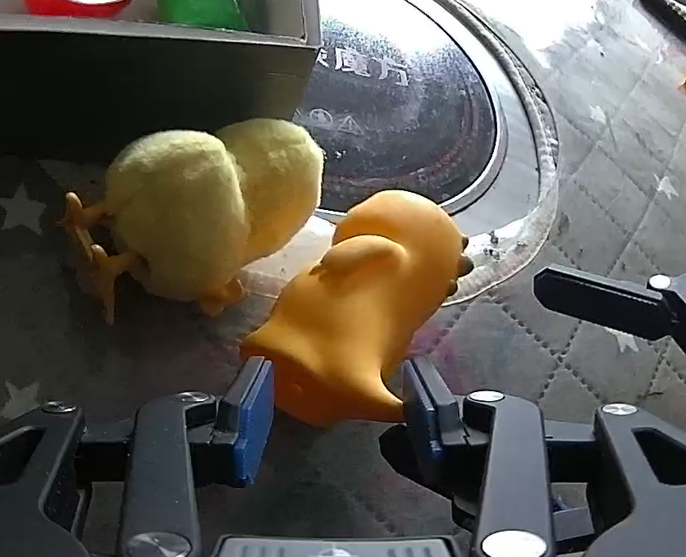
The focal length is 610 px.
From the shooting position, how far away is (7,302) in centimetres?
18.5

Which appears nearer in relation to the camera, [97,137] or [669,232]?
[97,137]

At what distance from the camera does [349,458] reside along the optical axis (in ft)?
0.66

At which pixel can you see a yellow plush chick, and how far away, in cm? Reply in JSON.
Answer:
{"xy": [210, 215], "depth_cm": 17.1}

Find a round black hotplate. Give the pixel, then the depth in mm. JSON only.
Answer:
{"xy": [407, 133], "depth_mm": 310}

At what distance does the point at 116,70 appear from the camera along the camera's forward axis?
0.612ft

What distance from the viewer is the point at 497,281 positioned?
270 millimetres

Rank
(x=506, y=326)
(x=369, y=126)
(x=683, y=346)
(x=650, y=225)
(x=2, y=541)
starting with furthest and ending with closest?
(x=650, y=225) > (x=369, y=126) > (x=506, y=326) > (x=683, y=346) > (x=2, y=541)

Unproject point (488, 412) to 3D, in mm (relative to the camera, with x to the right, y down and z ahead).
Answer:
(26, 24, 106)

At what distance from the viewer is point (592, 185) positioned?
34.3 centimetres

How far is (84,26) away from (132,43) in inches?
0.66

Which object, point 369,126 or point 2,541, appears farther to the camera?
point 369,126

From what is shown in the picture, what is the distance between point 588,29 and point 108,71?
450 millimetres

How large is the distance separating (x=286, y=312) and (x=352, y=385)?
30 mm

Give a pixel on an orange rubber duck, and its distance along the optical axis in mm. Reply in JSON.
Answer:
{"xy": [366, 305], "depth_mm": 184}

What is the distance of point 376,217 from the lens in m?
0.21

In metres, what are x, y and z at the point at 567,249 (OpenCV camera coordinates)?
(0.116, -0.013, 0.301)

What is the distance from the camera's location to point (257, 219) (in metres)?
0.19

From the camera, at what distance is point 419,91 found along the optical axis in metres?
0.34

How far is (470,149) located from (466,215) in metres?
0.05
